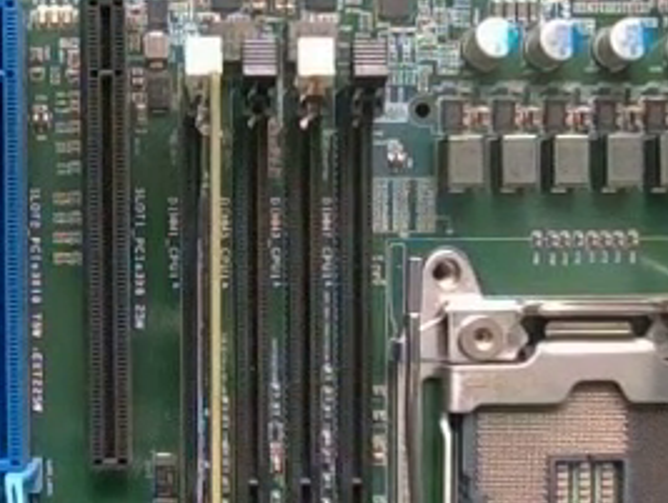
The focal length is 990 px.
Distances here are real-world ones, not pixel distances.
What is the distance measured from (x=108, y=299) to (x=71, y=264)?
11mm

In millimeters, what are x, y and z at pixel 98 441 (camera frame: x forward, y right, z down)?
(185, -45, 37)

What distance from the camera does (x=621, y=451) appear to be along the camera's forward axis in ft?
0.68

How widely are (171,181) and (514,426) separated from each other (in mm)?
83

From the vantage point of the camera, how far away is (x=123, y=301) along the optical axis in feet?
0.61

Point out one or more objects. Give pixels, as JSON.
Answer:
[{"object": "ram", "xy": [216, 321]}]

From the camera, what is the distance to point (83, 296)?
7.37 inches

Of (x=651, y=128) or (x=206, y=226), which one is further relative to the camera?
(x=651, y=128)

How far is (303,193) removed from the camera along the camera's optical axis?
19.6cm

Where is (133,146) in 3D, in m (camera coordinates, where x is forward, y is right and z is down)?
(0.191, -0.039, -0.021)

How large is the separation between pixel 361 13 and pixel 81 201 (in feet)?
0.22

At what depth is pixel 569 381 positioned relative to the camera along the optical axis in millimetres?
202

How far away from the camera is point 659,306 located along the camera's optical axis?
8.26 inches

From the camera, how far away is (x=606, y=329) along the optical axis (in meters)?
0.21

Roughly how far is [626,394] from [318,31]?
93 millimetres

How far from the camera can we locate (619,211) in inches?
8.29
